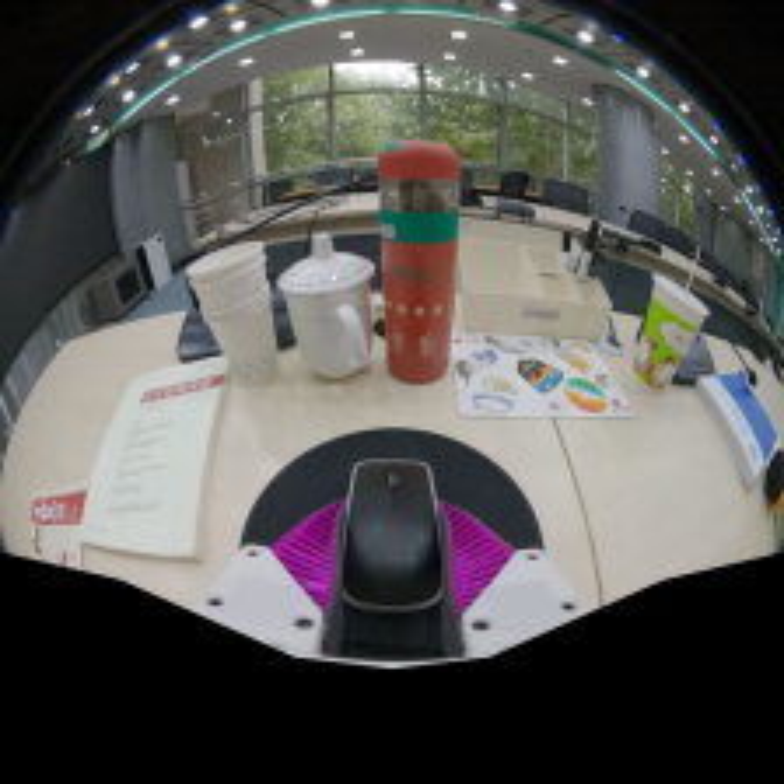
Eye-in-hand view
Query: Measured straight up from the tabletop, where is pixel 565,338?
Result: ~0.0 cm
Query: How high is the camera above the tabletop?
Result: ~20.4 cm
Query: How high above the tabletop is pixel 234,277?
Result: ~12.8 cm
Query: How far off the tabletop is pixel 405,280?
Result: ~10.9 cm
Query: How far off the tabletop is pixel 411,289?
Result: ~10.2 cm
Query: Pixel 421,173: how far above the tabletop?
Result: ~19.9 cm
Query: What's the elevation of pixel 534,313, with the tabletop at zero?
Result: ~3.4 cm
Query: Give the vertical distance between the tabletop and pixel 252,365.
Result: ~2.6 cm
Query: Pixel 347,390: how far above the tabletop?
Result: ~0.0 cm
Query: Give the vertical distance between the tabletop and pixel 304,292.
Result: ~10.6 cm
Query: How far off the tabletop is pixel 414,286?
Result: ~10.5 cm
